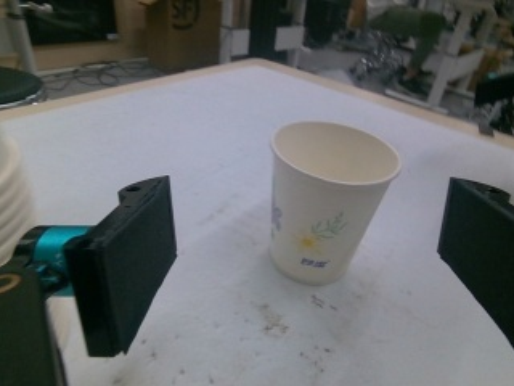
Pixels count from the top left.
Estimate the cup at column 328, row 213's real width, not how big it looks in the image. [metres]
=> Around 0.058 metres.
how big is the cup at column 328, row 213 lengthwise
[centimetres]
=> Around 9.8 centimetres.
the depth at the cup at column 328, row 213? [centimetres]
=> Around 17.7 centimetres.
